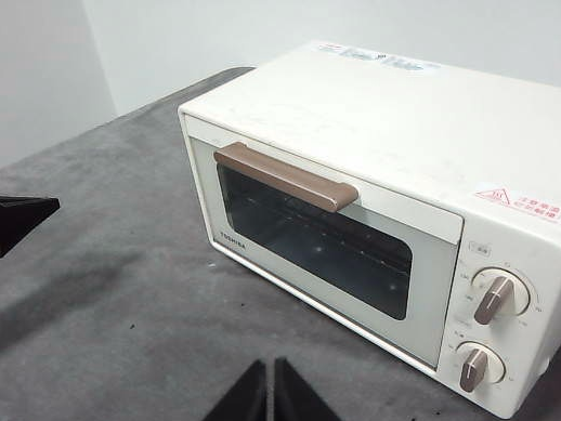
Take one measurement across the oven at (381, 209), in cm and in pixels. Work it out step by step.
True size ≈ 26.2 cm
Edge pixels: (322, 309), (465, 71)
Size in the image = √((465 − 322)² + (309 − 71)²) = 278 px
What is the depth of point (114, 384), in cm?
47.9
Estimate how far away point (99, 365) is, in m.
0.500
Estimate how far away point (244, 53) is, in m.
1.063
